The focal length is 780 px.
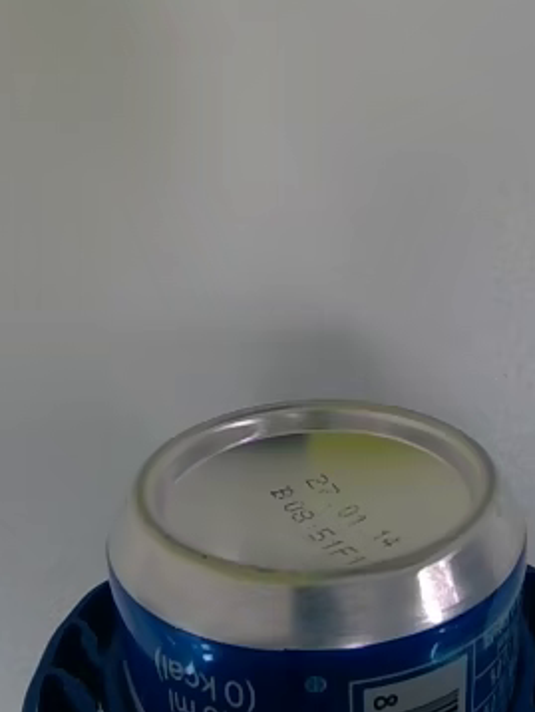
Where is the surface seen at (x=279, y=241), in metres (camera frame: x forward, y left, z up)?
(0.155, -0.002, 0.023)

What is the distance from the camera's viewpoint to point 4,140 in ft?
0.519

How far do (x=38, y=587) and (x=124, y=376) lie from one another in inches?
1.85

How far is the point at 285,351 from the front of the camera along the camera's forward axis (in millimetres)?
157

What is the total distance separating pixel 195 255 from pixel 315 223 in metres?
0.025

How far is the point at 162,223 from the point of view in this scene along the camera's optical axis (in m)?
0.157

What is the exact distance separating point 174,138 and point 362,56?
0.041m

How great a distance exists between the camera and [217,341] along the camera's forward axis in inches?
6.23

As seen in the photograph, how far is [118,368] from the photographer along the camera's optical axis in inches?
6.32

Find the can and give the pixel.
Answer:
(317, 611)

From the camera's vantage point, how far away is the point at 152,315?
0.522 ft

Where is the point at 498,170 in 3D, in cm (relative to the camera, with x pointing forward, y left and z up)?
(15.0, -4.6, 3.7)

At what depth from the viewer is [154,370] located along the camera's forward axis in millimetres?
160

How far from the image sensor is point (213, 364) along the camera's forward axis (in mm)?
159
